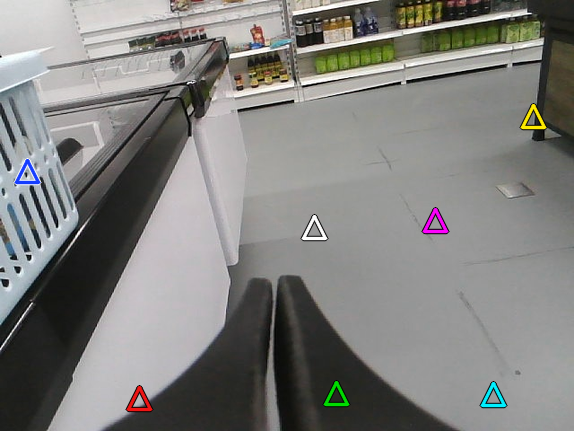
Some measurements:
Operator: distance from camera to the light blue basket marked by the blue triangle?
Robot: 335 mm
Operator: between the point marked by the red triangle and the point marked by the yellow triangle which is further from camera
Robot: the point marked by the yellow triangle
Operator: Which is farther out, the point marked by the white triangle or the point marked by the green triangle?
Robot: the point marked by the white triangle
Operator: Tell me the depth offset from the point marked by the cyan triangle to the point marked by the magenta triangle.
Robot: 760 mm
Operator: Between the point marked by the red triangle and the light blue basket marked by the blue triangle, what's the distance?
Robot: 307 mm
